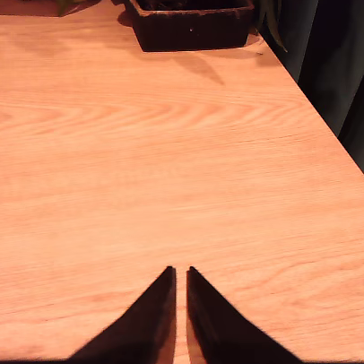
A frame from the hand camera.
Question: What's the depth to the wooden table at (106, 155)? Measure in centimeters. Reply in plain English.
Answer: The wooden table at (106, 155) is at a depth of 30.9 cm.

Question: Which one is more distant from the lens: the dark plant tray at (192, 21) or pixel (61, 193)? Reply in plain English.
Answer: As for the dark plant tray at (192, 21) and pixel (61, 193), the farther away is the dark plant tray at (192, 21).

Question: In this image, which is closer: pixel (239, 261) or pixel (353, 33)? Reply in plain English.
Answer: Between pixel (239, 261) and pixel (353, 33), the lens is nearest to pixel (239, 261).

